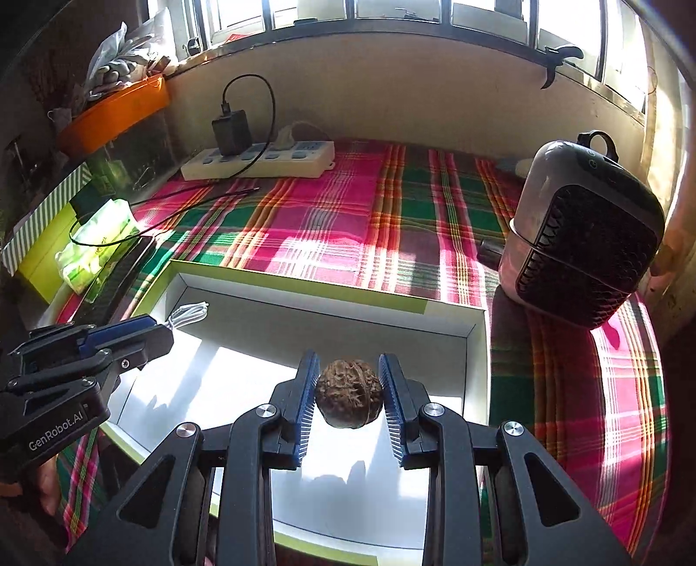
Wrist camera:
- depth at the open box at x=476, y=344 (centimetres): 15
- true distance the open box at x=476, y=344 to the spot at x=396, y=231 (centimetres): 14
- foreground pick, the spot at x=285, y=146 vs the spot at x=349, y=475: spot at x=349, y=475
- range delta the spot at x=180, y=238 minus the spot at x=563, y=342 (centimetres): 11
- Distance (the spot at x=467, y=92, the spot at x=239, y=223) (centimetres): 38
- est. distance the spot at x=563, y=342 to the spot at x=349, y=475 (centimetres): 19
